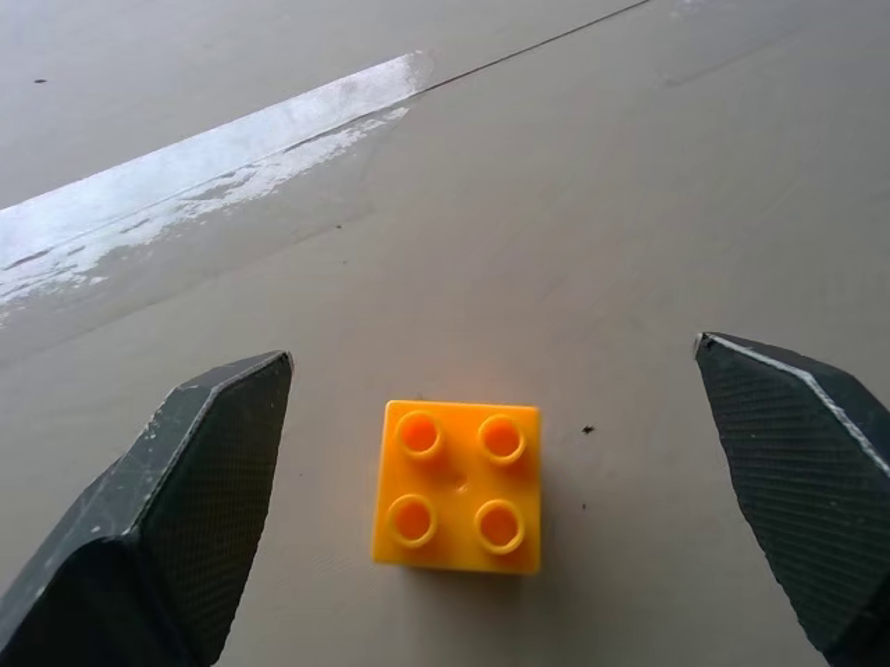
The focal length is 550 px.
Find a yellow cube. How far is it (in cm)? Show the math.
Pixel: (459, 485)
Opposite edges: (455, 568), (464, 405)
Apparent size = sqrt((464 - 455)^2 + (568 - 405)^2) = 163 px
Real size ≈ 3.1 cm
Depth = focal length * real size / apparent size = 550 * 3.1 / 163 = 10.5 cm
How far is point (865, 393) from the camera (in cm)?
6.9
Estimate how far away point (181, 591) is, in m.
0.061
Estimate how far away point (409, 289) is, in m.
0.161
